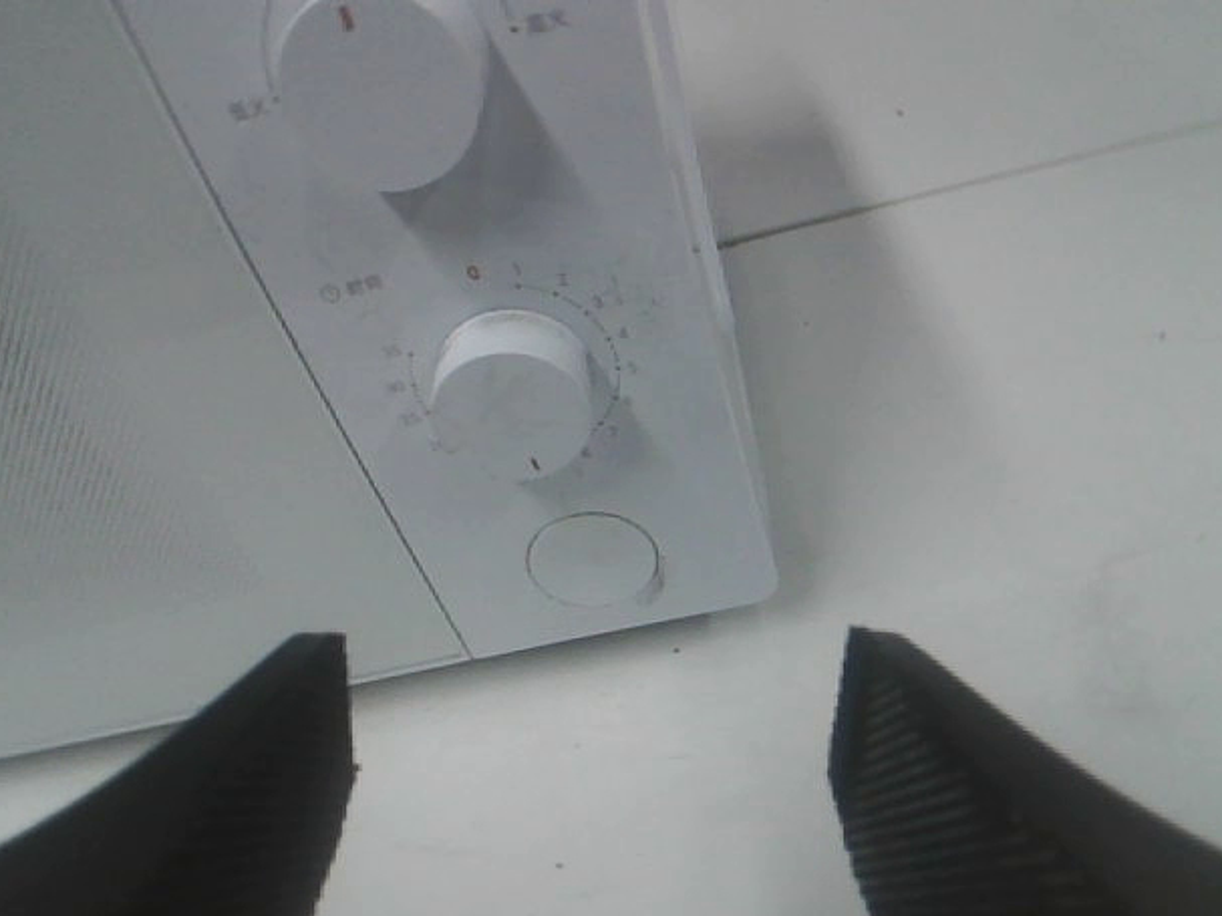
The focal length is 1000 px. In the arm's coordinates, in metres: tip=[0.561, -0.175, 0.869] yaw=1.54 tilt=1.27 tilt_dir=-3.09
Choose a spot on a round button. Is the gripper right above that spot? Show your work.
Round button: at (594, 560)
Spot straight below the gripper: below the image
Gap right in the image ≈ -0.019 m
Gap up in the image ≈ 0.119 m
Image right, in the arm's axes = (cos(yaw), sin(yaw)) = (cos(1.54), sin(1.54)) = (0.031, 1.000)
Image up, in the arm's axes = (-sin(yaw), cos(yaw)) = (-1.000, 0.031)
Move = gap right × image right + gap up × image up = -0.019 × (0.031, 1.000) + 0.119 × (-1.000, 0.031) = (-0.120, -0.015) m
Goal = tip + move = (0.561, -0.175) + (-0.120, -0.015) = (0.441, -0.190) m
Distance to move = √((-0.120)² + (-0.015)²) = 0.121 m
Lined up (within 0.02 m)? 0.121 ≥ 0.02, so no
